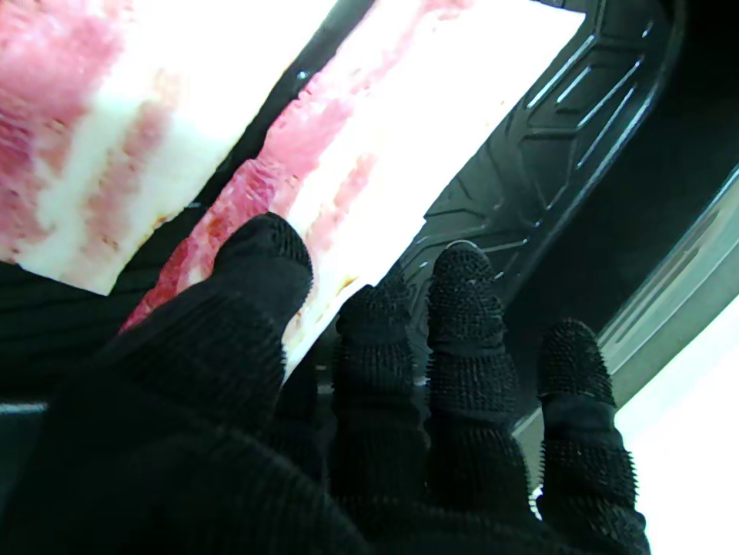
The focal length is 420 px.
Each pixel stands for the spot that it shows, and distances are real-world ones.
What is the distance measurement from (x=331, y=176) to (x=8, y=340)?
0.120 m

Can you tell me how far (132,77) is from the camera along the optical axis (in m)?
0.101

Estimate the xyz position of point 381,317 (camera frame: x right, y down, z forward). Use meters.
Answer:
(0.004, 0.012, 0.132)

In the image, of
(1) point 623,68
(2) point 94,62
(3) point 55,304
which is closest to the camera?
(2) point 94,62

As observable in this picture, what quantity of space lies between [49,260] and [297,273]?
0.080 meters

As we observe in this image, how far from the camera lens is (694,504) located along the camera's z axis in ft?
0.982

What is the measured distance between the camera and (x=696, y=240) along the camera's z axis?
0.220 meters

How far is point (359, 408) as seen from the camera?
0.406 feet

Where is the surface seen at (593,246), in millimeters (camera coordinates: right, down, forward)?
(124, -17, 242)

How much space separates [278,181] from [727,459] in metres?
0.353

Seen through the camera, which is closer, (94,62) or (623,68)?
(94,62)

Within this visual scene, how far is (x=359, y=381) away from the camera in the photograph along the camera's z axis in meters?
0.127

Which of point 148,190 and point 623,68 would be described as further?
point 623,68

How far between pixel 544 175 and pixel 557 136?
2.1 cm

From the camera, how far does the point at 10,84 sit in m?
0.091

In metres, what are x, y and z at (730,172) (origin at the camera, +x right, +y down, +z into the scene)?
(0.169, -0.049, 0.204)

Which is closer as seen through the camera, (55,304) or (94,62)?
(94,62)

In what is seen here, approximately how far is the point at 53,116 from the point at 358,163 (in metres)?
0.078

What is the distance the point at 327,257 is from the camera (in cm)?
12.5

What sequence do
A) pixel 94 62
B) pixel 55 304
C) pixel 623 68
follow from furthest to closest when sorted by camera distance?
pixel 623 68 > pixel 55 304 > pixel 94 62

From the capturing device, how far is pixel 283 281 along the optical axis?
8.6 cm

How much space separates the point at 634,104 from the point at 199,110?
0.716 ft

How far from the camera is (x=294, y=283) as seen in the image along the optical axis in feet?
0.293
